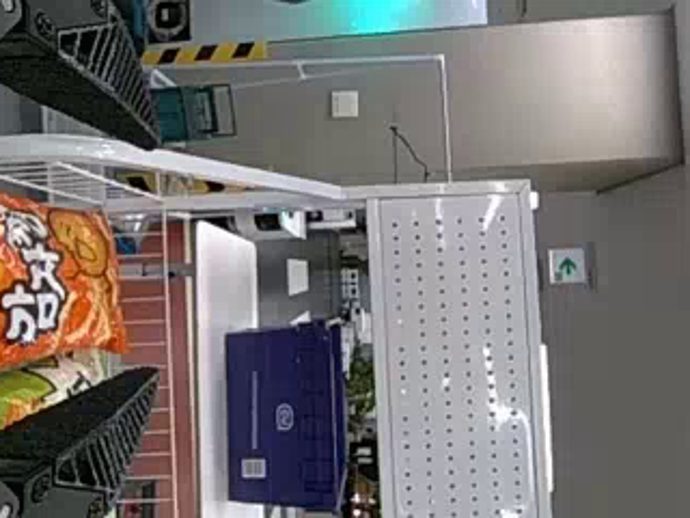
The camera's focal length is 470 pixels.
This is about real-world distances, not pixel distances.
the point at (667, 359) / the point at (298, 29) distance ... 245 cm
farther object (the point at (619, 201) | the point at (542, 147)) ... the point at (619, 201)
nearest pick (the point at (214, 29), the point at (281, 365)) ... the point at (281, 365)
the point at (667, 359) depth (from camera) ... 230 cm
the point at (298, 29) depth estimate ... 231 cm
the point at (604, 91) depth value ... 215 cm
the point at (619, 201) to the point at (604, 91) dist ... 80 cm
